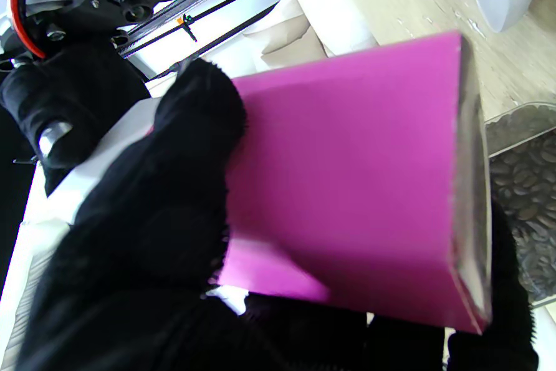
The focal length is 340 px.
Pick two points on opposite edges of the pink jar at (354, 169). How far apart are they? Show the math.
True size: about 7.1 cm
Opposite edges: (354, 53), (354, 310)
Apparent size = 310 - 53 = 257 px
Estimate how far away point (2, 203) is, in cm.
198.6
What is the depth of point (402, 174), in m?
0.075
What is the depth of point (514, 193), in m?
0.182
